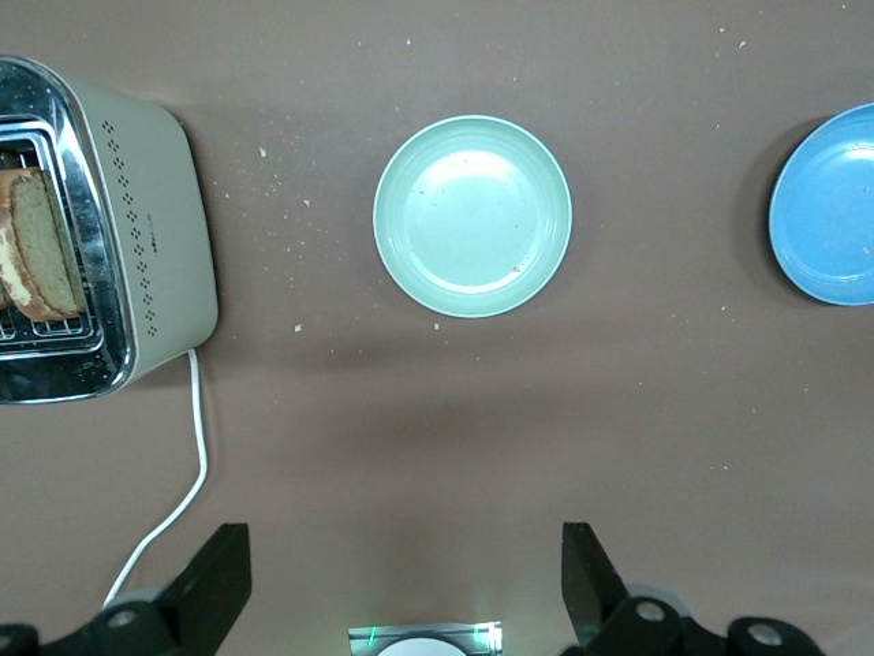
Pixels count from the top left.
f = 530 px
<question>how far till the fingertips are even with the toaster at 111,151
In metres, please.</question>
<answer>about 0.246 m</answer>
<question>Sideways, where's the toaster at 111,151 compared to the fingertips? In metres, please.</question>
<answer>left 0.238 m</answer>
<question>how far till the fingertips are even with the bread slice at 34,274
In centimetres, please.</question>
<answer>about 19.5 cm</answer>
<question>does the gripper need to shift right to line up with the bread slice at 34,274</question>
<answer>no</answer>
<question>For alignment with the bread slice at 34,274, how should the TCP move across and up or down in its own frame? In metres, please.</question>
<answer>left 0.262 m, up 0.085 m</answer>
